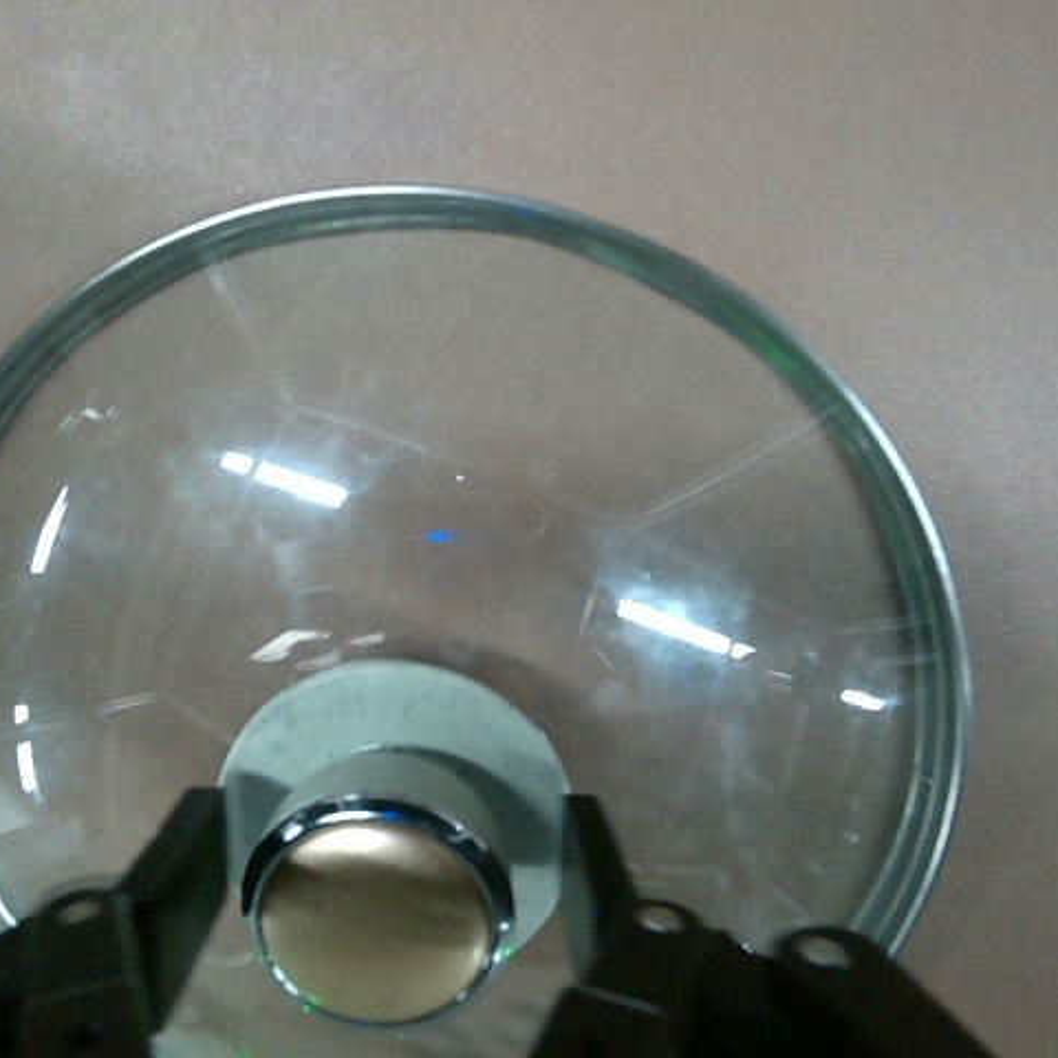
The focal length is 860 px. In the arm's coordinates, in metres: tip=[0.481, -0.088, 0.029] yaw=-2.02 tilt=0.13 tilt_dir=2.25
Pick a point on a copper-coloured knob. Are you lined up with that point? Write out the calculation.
Copper-coloured knob: at (373, 911)
Where the gripper would land: (391, 861)
Offset right in the image ~ 0.000 m
Offset up in the image ~ 0.007 m, after correcting for the viewing angle (in raw pixels, the point is below the landing spot)
Image right, in the arm's axes = (cos(yaw), sin(yaw)) = (cos(-2.02), sin(-2.02)) = (-0.434, -0.901)
Image up, in the arm's axes = (-sin(yaw), cos(yaw)) = (0.901, -0.434)
Move = offset right * image right + offset up * image up = 0.000 * (-0.434, -0.901) + 0.007 * (0.901, -0.434) = (0.006, -0.003) m
Goal = tip + move = (0.481, -0.088) + (0.006, -0.003) = (0.487, -0.091) m
Distance to move = sqrt(0.006**2 + (-0.003)**2) = 0.007 m
Lined up (within 0.02 m)? 0.007 < 0.02, so yes
